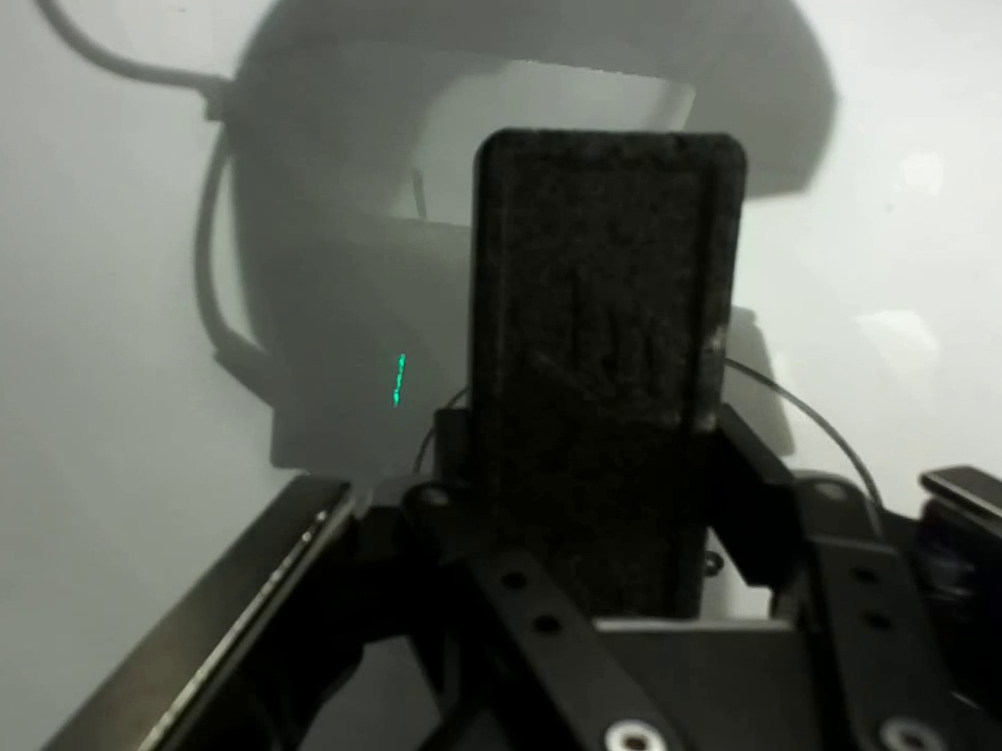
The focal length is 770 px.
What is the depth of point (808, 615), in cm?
9.4
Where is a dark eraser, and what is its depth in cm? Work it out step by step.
Location: (607, 282)
Edges: (469, 369), (723, 377)
Size in pixels = sqrt((723 - 469)^2 + (377 - 369)^2) = 254 px
Actual size: about 5.2 cm
Distance from the camera = focal length * actual size / size in pixels = 770 * 5.2 / 254 = 15.8 cm
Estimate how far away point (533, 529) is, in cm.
16.0
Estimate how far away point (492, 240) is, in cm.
15.7
